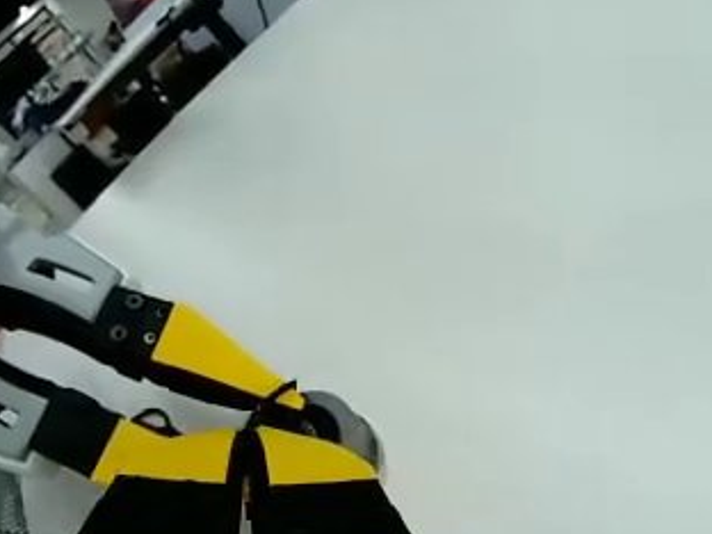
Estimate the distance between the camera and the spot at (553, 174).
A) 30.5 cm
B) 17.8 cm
B) 17.8 cm
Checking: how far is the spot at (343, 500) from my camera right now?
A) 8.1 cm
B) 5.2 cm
A) 8.1 cm
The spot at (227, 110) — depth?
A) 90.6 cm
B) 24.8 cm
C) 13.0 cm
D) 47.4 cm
D) 47.4 cm
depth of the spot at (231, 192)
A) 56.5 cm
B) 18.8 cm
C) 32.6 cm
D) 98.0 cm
C) 32.6 cm
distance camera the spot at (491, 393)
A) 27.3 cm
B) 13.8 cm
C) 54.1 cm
B) 13.8 cm
